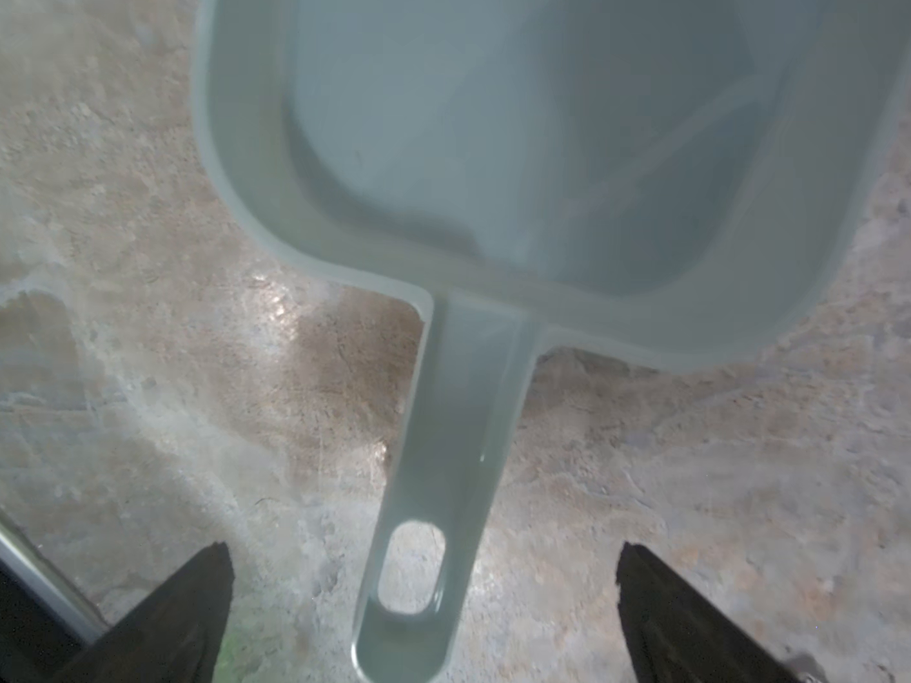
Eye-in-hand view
Using the gripper's own axes, the move from the fingertips to the dustpan at column 563, row 110 is 3.2 cm right, 8.4 cm up and 4.4 cm forward.
